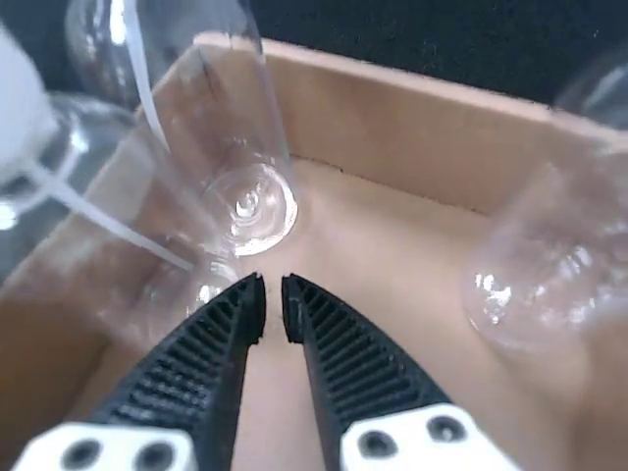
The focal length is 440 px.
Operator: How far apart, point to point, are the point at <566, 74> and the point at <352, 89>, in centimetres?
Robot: ~10.1 cm
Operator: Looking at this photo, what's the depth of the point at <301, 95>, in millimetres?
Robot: Roughly 151 mm.
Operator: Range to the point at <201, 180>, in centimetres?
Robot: Maybe 17.3 cm.
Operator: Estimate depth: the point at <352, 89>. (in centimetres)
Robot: About 13.6 cm from the camera.
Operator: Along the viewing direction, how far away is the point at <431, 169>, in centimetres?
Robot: About 15.1 cm from the camera.
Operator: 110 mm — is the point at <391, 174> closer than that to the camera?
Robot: no
